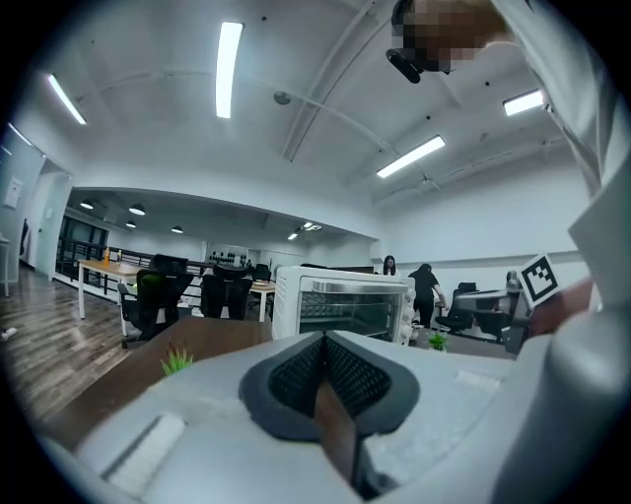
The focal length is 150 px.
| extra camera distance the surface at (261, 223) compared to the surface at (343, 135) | 2.1m |
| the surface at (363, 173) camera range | 2.9m |
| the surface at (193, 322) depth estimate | 0.5m |
